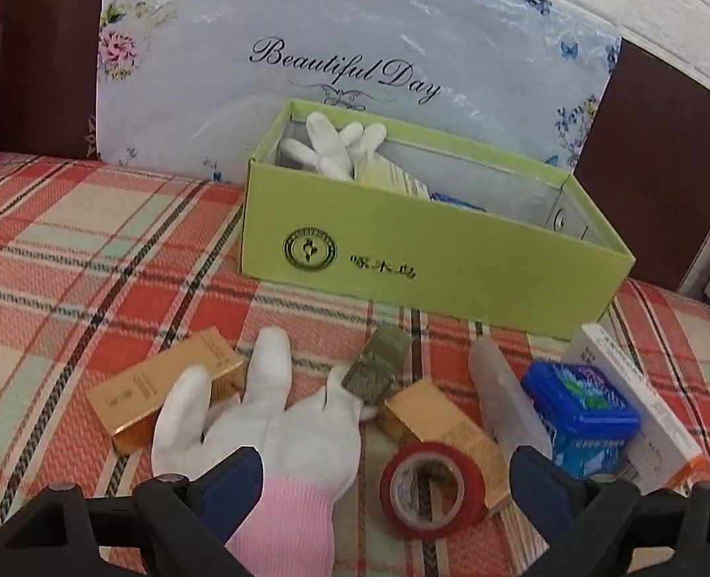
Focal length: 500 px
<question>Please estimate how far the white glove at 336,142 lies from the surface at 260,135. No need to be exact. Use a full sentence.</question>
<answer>The vector from the white glove at 336,142 to the surface at 260,135 has a length of 0.09 m.</answer>
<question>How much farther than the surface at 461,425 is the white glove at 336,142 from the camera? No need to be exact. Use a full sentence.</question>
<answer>From the viewpoint, the white glove at 336,142 is farther than the surface at 461,425 by approximately 0.16 m.</answer>
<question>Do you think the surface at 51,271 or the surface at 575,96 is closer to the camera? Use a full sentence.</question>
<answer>Checking the surface at 51,271 against the surface at 575,96, the one with less depth is the surface at 51,271.</answer>
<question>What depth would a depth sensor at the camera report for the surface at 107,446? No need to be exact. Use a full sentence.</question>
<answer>The surface at 107,446 appears at a camera distance of 0.22 m.</answer>
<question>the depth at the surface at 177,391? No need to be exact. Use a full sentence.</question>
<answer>The camera sees the surface at 177,391 at a depth of 0.21 m.</answer>
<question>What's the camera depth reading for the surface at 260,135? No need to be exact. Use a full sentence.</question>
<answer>The surface at 260,135 sits 0.45 m from the camera.</answer>
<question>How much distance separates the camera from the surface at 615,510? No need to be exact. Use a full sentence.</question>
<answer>The camera sees the surface at 615,510 at a depth of 0.08 m.</answer>
